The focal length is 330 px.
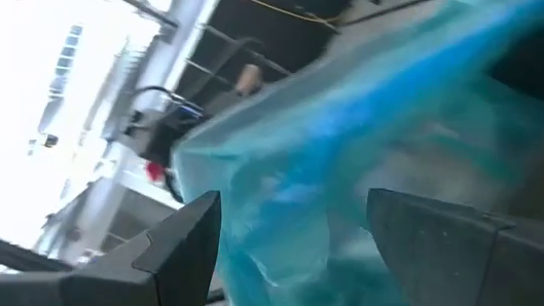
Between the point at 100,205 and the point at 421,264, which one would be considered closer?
the point at 421,264

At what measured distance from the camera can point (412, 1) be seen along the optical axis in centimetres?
287.0

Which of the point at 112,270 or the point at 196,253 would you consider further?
the point at 196,253

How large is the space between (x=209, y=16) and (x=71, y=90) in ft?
6.536

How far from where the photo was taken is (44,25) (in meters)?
3.151

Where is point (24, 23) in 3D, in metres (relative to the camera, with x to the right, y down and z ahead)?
(-2.333, -1.224, 2.994)

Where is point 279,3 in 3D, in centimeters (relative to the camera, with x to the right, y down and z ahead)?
(9.4, -203.0, 444.5)

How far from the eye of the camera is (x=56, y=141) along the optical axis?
4.149 metres

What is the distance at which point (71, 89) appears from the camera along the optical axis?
3876 millimetres

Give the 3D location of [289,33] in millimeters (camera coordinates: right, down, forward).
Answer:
(240, -1672, 4595)

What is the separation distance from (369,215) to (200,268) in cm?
5.6

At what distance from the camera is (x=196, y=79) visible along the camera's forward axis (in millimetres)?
4728

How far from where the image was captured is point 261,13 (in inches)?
176.95

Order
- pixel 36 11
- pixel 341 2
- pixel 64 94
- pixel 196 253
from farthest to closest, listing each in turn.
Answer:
pixel 341 2, pixel 64 94, pixel 36 11, pixel 196 253

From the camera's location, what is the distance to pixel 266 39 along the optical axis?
4.613 meters

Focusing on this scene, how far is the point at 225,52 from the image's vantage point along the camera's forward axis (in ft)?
15.186

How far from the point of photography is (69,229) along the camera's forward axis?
4.664 m

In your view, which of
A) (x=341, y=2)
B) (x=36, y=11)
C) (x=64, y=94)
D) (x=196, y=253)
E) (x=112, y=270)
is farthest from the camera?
(x=341, y=2)

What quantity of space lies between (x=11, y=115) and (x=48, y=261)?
3704mm

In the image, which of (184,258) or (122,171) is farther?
(122,171)

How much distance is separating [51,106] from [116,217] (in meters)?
1.821

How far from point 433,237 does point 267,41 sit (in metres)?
4.819

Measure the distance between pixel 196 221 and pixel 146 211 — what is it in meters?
5.202
